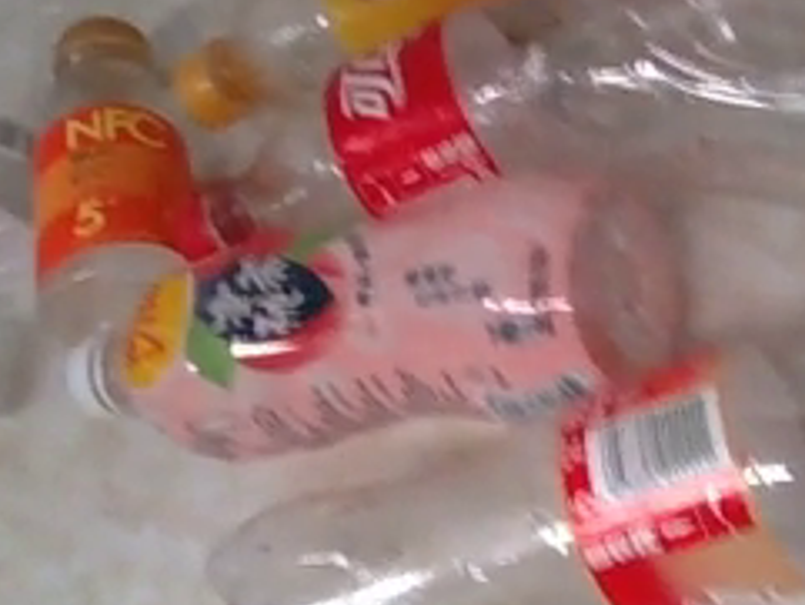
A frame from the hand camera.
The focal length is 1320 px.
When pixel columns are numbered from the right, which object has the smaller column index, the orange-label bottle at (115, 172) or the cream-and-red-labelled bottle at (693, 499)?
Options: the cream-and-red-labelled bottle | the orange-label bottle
the cream-and-red-labelled bottle

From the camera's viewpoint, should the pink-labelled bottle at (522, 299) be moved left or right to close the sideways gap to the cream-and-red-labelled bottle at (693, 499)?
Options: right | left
right

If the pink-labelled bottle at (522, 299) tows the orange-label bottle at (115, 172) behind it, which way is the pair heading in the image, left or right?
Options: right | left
right

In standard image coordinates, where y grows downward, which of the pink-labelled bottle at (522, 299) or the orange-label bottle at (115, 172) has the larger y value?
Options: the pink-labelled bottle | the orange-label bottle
the pink-labelled bottle

